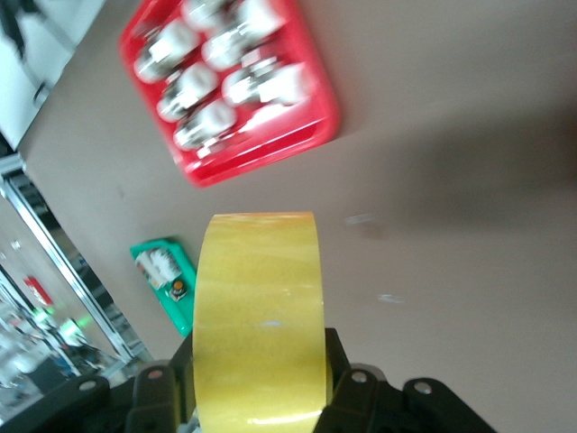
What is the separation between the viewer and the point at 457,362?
48.4 cm

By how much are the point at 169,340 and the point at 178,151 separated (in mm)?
916

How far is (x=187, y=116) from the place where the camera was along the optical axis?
531 millimetres

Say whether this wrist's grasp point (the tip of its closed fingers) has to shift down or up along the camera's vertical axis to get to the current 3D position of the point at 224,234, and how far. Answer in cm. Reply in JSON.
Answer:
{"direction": "up", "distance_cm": 5.1}

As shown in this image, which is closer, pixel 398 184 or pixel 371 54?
pixel 371 54

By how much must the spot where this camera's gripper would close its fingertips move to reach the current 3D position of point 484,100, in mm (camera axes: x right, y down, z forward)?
(185, -165, 147)

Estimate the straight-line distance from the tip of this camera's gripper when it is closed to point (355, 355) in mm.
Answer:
513

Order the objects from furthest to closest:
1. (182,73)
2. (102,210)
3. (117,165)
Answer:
(102,210) → (117,165) → (182,73)

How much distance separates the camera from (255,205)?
1.913ft

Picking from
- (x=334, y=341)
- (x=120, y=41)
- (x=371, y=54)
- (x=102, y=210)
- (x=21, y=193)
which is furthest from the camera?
(x=21, y=193)

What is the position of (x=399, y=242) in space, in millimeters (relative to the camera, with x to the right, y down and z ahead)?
(139, 31, 444)

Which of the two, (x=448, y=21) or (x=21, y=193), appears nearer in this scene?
(x=448, y=21)

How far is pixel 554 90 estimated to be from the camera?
279 millimetres

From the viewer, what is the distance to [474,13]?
28.5 cm

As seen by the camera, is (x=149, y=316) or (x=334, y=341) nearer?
(x=334, y=341)

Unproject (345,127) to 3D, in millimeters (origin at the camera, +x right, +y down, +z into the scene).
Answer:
(64, -106, 409)

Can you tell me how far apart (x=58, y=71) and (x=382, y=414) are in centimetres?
93.9

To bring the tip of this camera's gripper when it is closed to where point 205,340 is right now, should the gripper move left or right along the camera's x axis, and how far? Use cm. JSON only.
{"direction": "left", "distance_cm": 2.6}

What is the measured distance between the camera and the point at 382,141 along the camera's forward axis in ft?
1.280

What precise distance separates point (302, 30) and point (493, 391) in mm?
524

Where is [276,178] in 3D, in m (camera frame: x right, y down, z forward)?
(-0.022, -0.059, 0.522)

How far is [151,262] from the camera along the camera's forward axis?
2.925 feet

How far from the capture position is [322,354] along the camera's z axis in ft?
0.471

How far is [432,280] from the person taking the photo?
44.3 centimetres

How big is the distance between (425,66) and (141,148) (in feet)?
1.908

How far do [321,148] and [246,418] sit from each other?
0.349 metres

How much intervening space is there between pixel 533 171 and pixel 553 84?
3.00 inches
